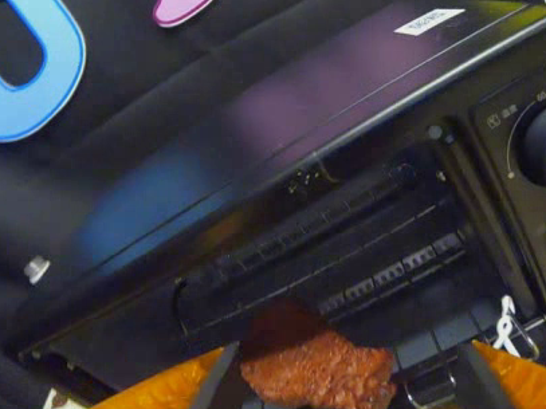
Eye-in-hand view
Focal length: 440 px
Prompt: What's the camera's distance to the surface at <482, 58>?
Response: 12.7 cm

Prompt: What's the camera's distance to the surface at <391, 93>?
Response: 14.5 cm

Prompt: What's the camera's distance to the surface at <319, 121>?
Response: 16.5 cm

